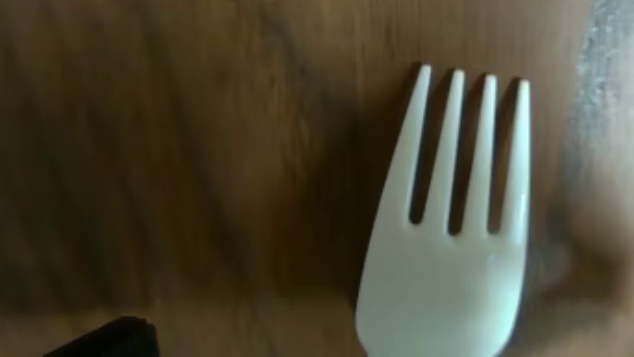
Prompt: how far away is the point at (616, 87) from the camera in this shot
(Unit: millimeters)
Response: The point at (616, 87) sits 87 mm from the camera.

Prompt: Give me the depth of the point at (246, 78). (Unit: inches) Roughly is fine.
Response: The distance from the camera to the point at (246, 78) is 4 in.

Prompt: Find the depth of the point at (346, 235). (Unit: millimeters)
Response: The camera is separated from the point at (346, 235) by 105 mm.

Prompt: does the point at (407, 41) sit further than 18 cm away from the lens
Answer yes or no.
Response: no

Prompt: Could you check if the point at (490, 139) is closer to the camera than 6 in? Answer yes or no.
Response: yes

